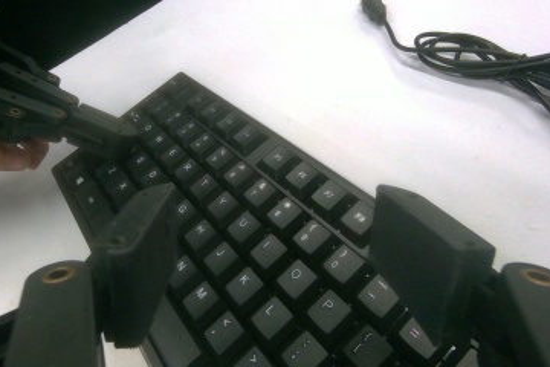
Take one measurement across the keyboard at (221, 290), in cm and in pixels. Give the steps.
Real span ≈ 12.7 cm
Endpoints: (142, 346), (363, 193)
Apparent span = √((363 − 142)² + (346 − 193)²) = 269 px
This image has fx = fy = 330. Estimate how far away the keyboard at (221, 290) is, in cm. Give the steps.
Distance = focal length × real span / apparent span = 330 × 12.7 / 269 = 15.6 cm
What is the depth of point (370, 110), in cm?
22.1
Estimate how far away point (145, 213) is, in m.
0.081
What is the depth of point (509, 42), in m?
0.225
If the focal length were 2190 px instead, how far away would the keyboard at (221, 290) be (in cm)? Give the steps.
Distance = focal length × real span / apparent span = 2190 × 12.7 / 269 = 103.4 cm
